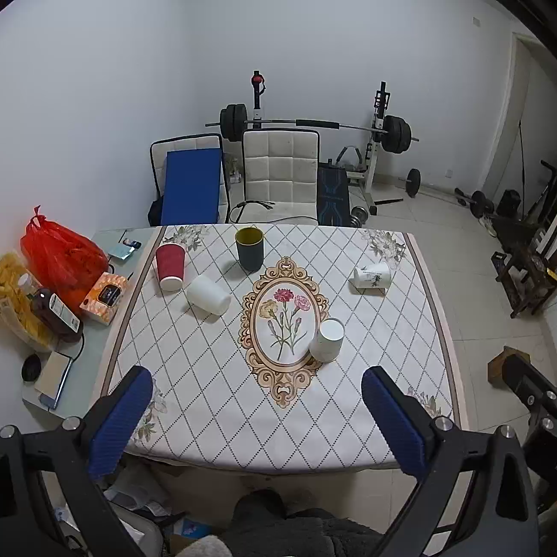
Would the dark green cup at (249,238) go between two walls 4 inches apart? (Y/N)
Y
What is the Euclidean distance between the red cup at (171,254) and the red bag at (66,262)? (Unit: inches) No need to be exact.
Roughly 12 inches
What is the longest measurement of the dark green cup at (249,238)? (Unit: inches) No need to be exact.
Roughly 5 inches
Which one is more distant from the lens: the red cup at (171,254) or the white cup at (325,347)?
The red cup
